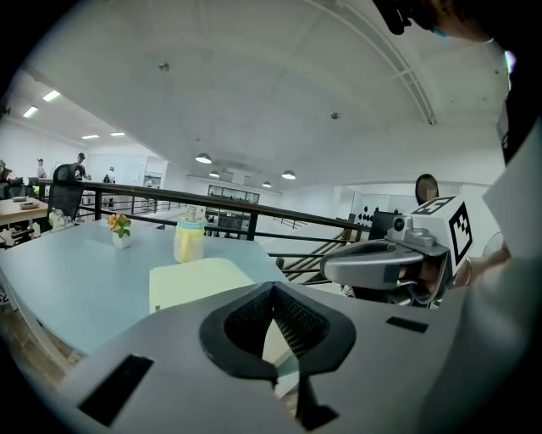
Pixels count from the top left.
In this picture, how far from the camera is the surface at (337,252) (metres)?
0.14
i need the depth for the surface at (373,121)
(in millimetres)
2119
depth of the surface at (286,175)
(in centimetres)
455
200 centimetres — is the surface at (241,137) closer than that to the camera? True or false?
false
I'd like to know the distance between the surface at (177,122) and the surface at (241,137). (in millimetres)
2127
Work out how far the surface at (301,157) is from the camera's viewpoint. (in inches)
175
